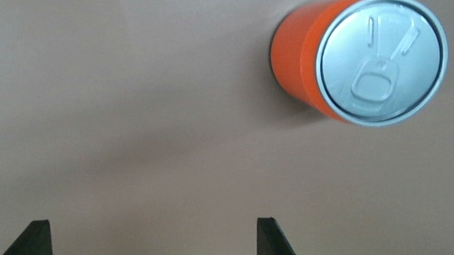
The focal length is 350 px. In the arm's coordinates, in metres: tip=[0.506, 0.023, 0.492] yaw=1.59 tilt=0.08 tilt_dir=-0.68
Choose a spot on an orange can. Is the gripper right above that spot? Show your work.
Orange can: at (355, 60)
Where the gripper would land: (182, 81)
Offset right in the picture ≈ 0.222 m
Offset up in the picture ≈ 0.054 m
Picture right, in the arm's axes = (cos(yaw), sin(yaw)) = (cos(1.59), sin(1.59)) = (-0.019, 1.000)
Picture up, in the arm's axes = (-sin(yaw), cos(yaw)) = (-1.000, -0.019)
Move = offset right * picture right + offset up * picture up = 0.222 * (-0.019, 1.000) + 0.054 * (-1.000, -0.019) = (-0.058, 0.221) m
Goal = tip + move = (0.506, 0.023) + (-0.058, 0.221) = (0.448, 0.244) m
Length of the move = sqrt((-0.058)^2 + 0.221^2) = 0.228 m
Lined up (within 0.02 m)? 0.228 >= 0.02, so no
